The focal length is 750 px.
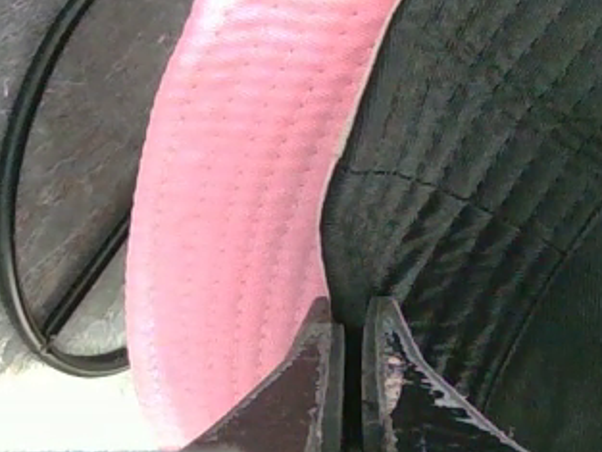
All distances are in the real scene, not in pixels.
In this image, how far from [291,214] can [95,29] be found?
91 mm

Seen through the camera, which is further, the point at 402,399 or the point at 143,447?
the point at 143,447

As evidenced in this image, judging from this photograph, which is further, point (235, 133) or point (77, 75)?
point (77, 75)

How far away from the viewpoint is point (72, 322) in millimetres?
228

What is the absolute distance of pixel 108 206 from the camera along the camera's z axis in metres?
0.227

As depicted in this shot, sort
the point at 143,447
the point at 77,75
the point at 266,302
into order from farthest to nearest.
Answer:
the point at 143,447 > the point at 77,75 > the point at 266,302

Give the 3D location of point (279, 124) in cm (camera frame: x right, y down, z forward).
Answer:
(-0.3, -1.8, 13.1)

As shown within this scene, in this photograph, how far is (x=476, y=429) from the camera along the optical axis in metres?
0.082

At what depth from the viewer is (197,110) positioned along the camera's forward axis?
126 millimetres

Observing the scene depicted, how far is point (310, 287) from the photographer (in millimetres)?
147

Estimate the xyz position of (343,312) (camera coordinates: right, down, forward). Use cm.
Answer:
(0.8, 1.5, 13.1)

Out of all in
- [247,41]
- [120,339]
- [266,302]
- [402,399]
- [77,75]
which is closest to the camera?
[402,399]

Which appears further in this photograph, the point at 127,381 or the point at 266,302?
the point at 127,381

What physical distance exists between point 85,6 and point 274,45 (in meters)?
0.085

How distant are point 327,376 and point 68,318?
14.3 cm

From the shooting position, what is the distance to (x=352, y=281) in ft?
0.478

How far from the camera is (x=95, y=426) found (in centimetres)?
25.9

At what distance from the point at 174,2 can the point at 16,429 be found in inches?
5.16

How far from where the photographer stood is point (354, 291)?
0.144 m

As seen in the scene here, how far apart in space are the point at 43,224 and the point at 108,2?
0.060 meters

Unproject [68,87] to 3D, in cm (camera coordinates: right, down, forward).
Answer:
(-5.9, -3.5, 19.5)

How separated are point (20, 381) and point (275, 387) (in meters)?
0.142

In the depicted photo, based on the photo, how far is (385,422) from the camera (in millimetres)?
85
